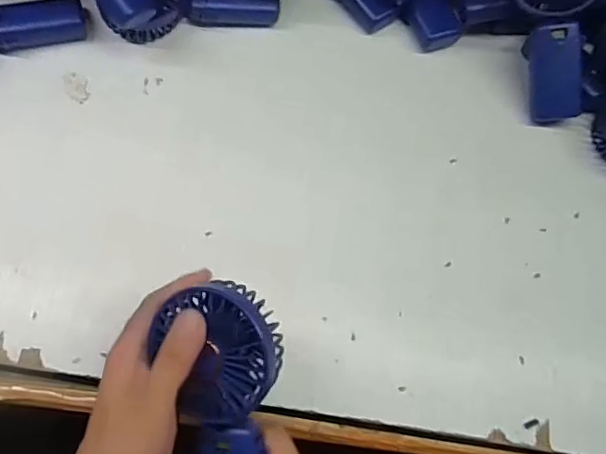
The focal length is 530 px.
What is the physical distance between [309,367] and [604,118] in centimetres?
37.7

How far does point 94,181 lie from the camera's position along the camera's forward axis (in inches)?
18.38

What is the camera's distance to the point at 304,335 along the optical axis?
446 mm

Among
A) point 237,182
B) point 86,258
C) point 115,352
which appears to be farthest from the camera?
point 237,182

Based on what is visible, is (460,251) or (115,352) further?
(460,251)

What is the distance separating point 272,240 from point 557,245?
0.26 metres

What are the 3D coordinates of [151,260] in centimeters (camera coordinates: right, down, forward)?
(-13.0, 2.8, 44.7)

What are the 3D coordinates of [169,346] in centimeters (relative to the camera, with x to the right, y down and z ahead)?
(-8.2, 7.3, 32.6)

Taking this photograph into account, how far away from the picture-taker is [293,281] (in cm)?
46.2

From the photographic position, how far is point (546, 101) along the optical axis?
53.4 centimetres

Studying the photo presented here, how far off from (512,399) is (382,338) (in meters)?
0.11

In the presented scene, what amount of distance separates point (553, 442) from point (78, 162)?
18.14 inches

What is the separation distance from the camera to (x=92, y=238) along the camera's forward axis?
0.45 m

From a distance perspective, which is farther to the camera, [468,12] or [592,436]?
[468,12]

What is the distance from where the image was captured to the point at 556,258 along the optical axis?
50.2cm

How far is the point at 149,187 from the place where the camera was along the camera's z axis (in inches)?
18.68

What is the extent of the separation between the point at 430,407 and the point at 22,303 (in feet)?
1.11

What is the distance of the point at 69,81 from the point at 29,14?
7.7 centimetres

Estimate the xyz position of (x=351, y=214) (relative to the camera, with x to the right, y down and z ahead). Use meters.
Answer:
(0.043, -0.013, 0.495)

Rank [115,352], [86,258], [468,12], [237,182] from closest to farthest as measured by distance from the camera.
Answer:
[115,352] < [86,258] < [237,182] < [468,12]

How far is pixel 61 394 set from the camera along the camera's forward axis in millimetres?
427

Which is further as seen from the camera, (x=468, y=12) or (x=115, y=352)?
(x=468, y=12)

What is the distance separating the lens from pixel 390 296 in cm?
47.2
